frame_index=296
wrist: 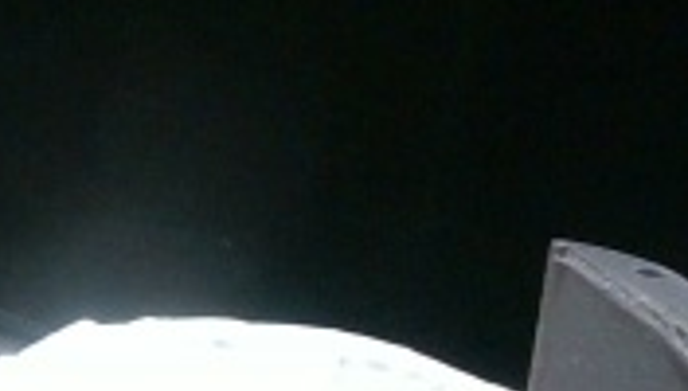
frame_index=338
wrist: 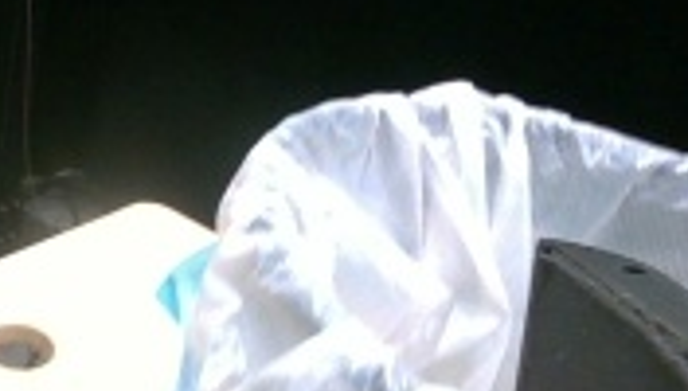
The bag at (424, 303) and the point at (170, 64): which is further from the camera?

point at (170, 64)

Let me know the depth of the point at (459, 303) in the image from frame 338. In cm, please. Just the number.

36

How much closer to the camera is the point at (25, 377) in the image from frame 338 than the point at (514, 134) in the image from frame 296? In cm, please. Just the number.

75

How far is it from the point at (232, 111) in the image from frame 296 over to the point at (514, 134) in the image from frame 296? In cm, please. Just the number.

41

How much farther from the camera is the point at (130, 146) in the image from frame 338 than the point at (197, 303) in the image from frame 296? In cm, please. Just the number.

27

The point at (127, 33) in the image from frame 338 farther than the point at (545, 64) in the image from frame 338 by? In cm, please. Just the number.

30

